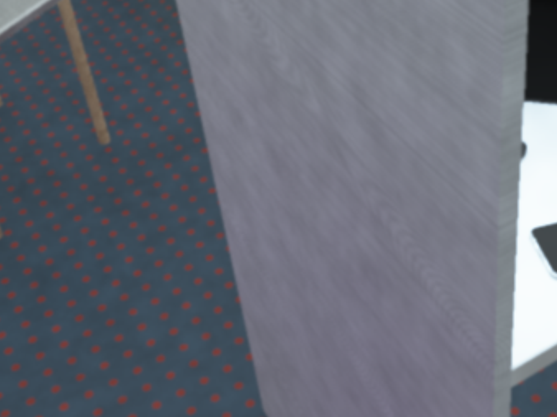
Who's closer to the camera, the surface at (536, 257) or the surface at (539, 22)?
the surface at (536, 257)
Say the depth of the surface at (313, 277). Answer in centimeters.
126.8 cm
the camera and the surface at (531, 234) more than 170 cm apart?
no
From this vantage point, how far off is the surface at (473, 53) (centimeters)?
68.7 cm
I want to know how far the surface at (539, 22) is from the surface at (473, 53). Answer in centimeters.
68.5 cm
